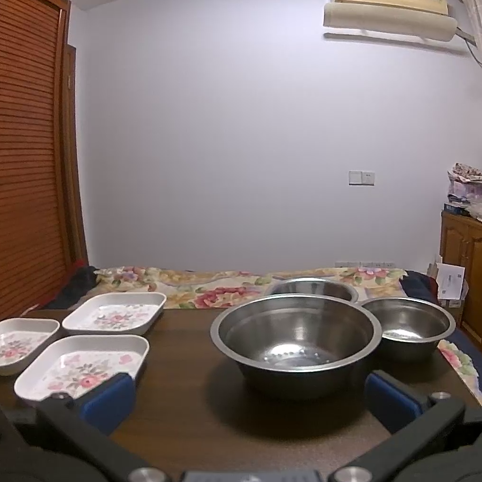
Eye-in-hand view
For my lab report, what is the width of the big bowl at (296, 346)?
5.8 inches
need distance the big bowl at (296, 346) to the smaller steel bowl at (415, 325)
6.5 inches
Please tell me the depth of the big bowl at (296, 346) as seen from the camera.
16.5 inches
